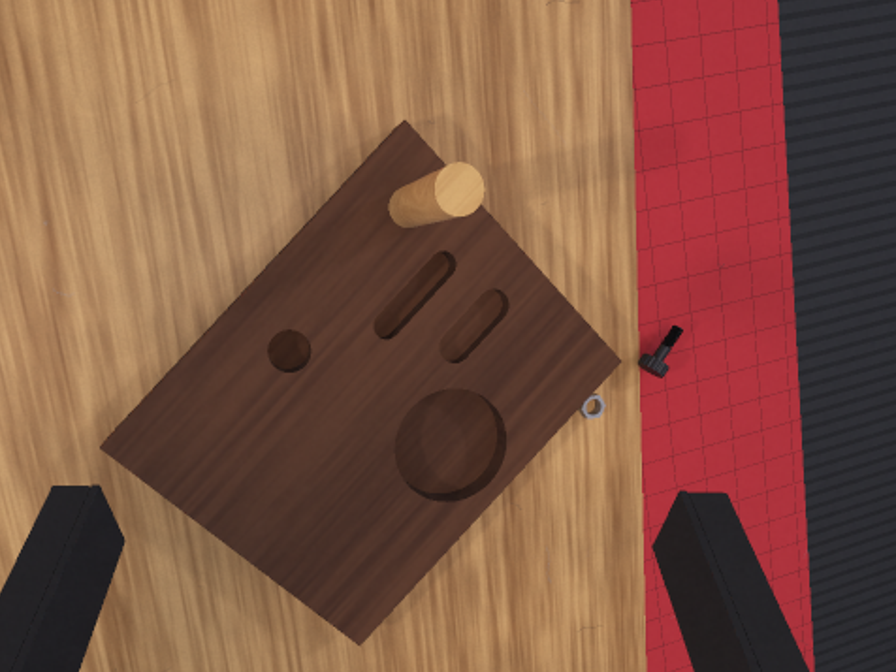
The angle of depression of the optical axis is 71 degrees.
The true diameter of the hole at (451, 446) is 5 cm.
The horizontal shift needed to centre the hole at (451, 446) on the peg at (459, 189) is 9 cm.
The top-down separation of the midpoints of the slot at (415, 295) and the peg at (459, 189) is 3 cm.
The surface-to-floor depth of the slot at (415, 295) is 1 cm.
